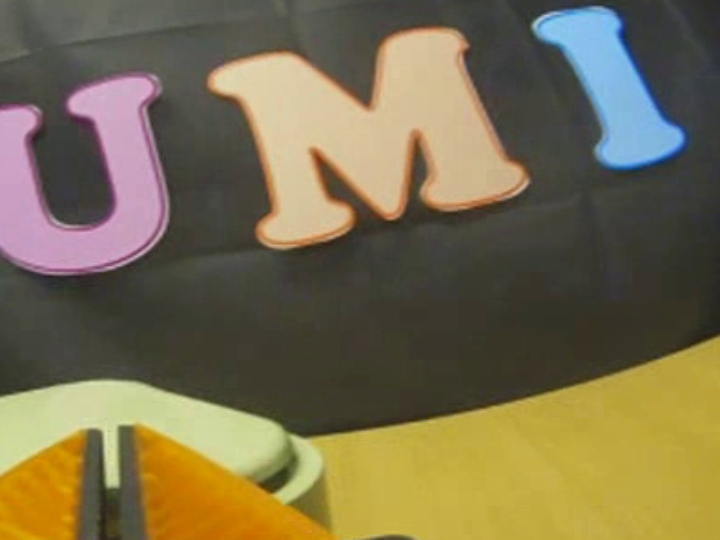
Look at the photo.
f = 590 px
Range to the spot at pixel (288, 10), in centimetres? 68.4 centimetres
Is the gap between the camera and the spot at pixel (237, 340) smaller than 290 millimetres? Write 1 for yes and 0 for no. 0
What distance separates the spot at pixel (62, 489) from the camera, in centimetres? 10.1 centimetres
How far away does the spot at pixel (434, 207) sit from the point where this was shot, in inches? 28.3 inches
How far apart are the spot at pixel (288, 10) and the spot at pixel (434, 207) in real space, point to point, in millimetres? 340 millimetres
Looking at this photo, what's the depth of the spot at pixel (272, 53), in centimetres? 67.2 centimetres
